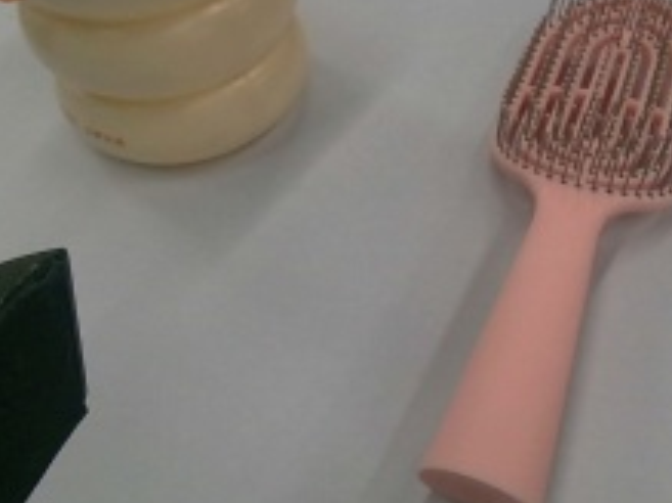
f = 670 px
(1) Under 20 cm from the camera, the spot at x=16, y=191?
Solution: no
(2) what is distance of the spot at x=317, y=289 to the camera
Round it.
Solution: 22 cm
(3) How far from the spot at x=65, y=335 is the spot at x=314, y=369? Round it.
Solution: 13 cm
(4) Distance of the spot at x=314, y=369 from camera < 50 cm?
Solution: yes
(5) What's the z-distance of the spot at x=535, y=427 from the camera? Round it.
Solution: 16 cm
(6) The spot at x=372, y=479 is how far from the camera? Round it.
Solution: 18 cm
